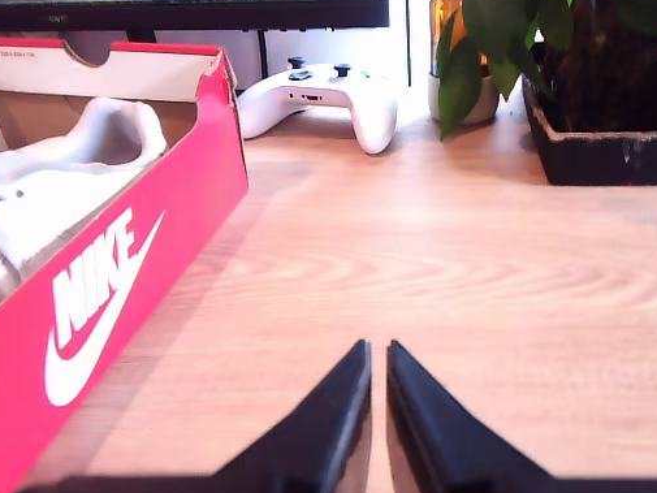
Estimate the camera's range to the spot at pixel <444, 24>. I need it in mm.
About 476 mm.
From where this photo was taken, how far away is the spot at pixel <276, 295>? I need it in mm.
The spot at pixel <276, 295> sits about 353 mm away.
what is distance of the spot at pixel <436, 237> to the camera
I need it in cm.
The depth is 38.4 cm.
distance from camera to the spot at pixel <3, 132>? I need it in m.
Close to 0.497 m.
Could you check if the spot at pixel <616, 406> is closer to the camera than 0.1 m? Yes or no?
no
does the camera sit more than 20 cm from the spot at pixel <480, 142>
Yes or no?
yes
